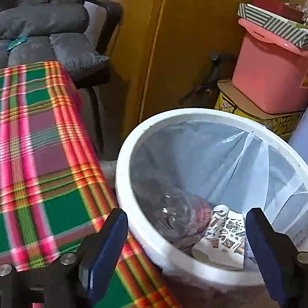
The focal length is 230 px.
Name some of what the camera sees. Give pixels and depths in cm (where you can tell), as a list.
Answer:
- grey padded chair [32, 11]: 58.5 cm
- crumpled patterned paper cup [225, 238]: 30.1 cm
- pink tub [278, 75]: 47.8 cm
- white trash bin [130, 151]: 23.8 cm
- plaid-covered table [13, 151]: 22.2 cm
- clear plastic bottle [180, 215]

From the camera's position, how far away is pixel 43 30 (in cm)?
61.3

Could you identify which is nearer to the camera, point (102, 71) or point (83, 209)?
point (83, 209)

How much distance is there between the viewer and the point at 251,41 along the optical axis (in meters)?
0.509

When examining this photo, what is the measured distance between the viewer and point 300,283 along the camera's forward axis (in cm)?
5.9

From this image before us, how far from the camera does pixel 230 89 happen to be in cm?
61.7

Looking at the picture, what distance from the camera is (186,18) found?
48.7cm

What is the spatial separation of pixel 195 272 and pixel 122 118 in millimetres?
647

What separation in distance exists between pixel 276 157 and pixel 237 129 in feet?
0.230

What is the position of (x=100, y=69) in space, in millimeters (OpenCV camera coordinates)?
(-145, -216, 568)

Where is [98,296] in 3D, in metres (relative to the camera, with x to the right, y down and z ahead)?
(-0.022, 0.051, 0.072)

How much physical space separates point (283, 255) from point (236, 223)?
0.253m

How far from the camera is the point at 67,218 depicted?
18.1 centimetres

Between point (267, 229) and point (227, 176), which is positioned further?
point (227, 176)

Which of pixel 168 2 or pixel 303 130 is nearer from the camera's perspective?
pixel 168 2

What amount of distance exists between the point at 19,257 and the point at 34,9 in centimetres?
76.8

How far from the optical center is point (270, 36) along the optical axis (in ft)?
1.393

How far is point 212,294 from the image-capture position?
0.168 m
